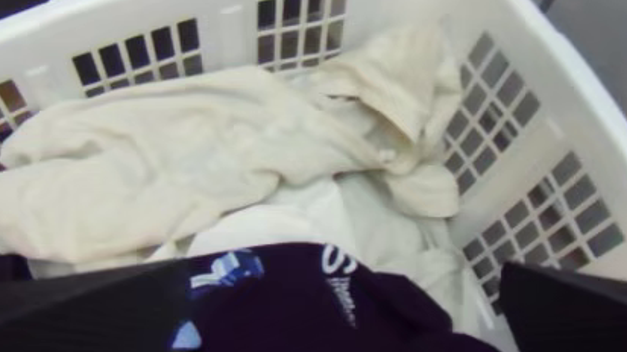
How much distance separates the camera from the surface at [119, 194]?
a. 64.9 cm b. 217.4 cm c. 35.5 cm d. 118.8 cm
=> c
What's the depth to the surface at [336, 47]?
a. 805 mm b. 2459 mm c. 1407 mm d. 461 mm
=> d
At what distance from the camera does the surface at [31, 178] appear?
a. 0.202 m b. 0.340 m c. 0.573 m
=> b
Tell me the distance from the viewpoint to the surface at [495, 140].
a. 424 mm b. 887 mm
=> a
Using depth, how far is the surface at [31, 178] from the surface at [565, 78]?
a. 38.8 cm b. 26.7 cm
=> a
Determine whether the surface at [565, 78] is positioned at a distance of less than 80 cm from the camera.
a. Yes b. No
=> a
